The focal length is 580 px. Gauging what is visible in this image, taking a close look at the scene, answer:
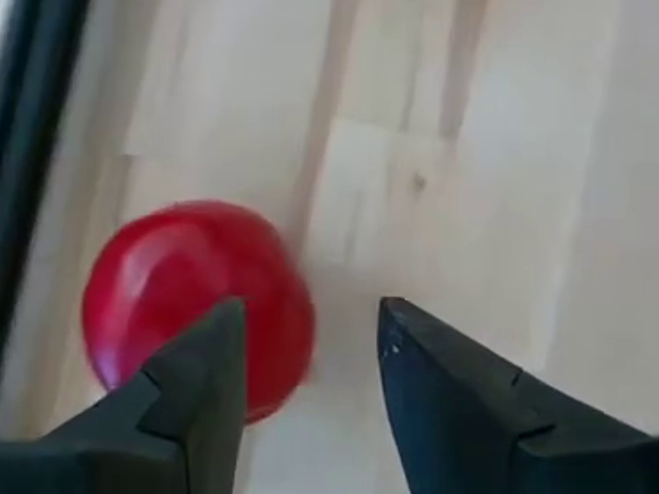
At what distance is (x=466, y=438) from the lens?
2.88 inches

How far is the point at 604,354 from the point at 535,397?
145mm

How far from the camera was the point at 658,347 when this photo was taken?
20.0 cm

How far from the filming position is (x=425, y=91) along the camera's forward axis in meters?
0.200

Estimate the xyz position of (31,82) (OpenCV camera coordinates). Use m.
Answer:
(-0.103, -0.057, 0.186)

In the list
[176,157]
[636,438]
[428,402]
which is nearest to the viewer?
[636,438]

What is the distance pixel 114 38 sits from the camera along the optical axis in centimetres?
19.8

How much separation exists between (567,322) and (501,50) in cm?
9.4

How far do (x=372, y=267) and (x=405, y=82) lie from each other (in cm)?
6.5

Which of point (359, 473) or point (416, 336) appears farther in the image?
point (359, 473)

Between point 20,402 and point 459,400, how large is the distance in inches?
7.08

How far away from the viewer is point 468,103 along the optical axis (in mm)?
200

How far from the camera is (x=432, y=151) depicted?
0.200 metres

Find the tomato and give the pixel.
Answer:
(194, 310)

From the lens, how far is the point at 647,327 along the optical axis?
200mm

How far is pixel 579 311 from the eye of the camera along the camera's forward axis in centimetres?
20.0

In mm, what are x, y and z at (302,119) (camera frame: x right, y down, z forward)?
(-10, -44, 199)

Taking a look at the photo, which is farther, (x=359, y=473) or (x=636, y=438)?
(x=359, y=473)
